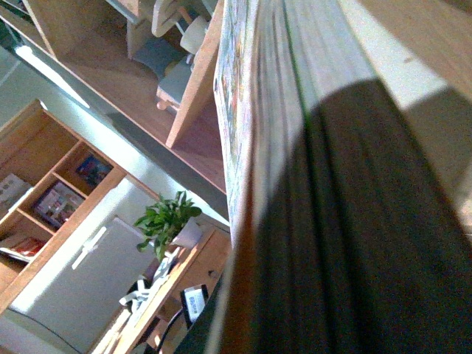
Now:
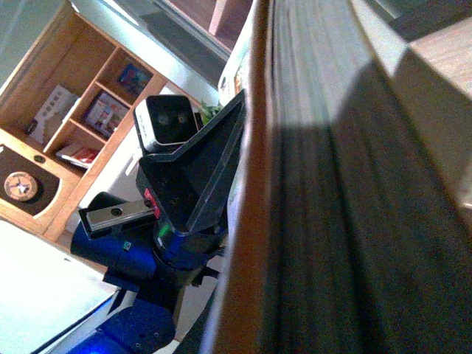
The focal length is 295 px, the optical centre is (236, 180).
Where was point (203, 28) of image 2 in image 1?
[161, 141]
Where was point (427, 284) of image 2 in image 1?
on the gripper
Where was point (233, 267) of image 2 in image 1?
on the gripper
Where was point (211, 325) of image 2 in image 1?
on the gripper
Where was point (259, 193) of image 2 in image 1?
moved
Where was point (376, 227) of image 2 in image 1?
on the gripper
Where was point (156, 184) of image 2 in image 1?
moved
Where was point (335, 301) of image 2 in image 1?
on the gripper
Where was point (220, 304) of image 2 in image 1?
on the gripper
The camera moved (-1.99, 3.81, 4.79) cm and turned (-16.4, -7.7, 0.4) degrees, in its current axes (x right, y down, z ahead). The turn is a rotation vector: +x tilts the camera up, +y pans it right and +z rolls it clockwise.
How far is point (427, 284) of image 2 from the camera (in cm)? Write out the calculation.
Match in image 1: it moves with the camera, so can't triangulate
Depth by eye ≈ 6.1 cm
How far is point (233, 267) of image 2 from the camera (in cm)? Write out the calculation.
Match in image 1: it moves with the camera, so can't triangulate
Depth by eye ≈ 6.9 cm
